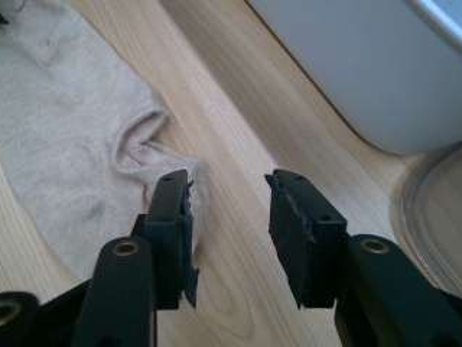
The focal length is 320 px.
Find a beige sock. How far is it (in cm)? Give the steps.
Position in the image: (74, 113)
Opposite edges: (8, 180), (152, 88)
Size in the image = √((152 − 8)² + (180 − 88)²) = 171 px
True size ≈ 9.0 cm
Distance = focal length × true size / size in the image = 320 × 9.0 / 171 = 16.8 cm
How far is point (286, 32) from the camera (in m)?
0.17
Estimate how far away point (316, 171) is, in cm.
16.4
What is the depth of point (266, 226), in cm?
15.6
